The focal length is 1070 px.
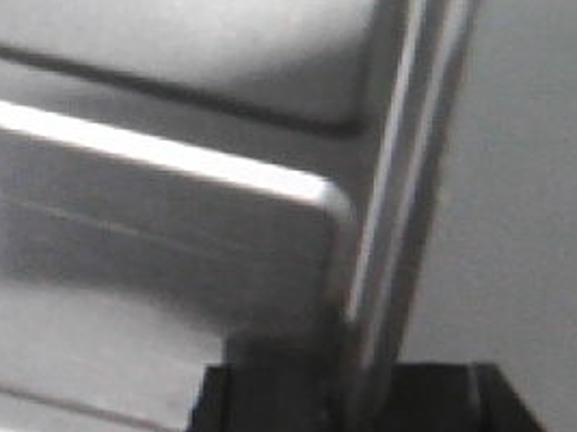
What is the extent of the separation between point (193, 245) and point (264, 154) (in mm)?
14

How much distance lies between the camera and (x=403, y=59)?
0.397 ft

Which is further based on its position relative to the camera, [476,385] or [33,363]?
[33,363]

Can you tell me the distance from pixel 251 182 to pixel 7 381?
0.144ft

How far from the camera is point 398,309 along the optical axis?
12.7 cm

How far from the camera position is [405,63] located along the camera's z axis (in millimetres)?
121

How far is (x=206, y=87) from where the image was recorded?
12.3 centimetres

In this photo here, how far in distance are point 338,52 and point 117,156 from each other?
29 millimetres

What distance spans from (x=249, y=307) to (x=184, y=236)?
0.039 feet

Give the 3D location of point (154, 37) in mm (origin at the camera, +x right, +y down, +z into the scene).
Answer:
(-15, -20, 121)

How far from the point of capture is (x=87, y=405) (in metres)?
0.141

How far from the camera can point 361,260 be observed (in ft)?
0.412

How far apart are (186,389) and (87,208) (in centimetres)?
2.7

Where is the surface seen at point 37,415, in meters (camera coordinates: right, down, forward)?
(-0.032, 0.026, 0.143)

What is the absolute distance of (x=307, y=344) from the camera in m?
0.129

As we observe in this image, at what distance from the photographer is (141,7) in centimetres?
12.0

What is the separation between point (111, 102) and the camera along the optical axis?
4.88 inches

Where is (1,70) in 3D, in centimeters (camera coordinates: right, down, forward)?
(-3.3, -1.7, 12.5)
